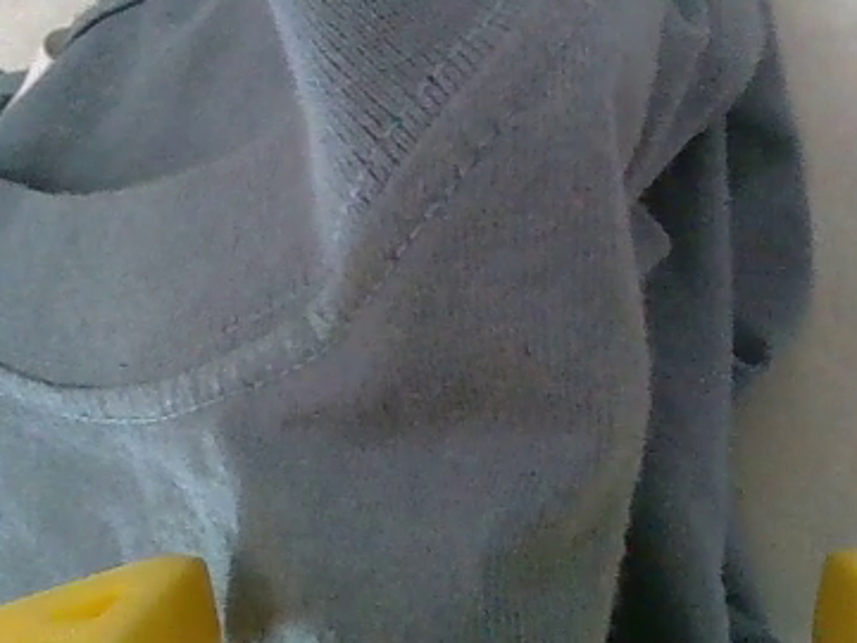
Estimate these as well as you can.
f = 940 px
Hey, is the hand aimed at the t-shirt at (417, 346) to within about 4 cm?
yes
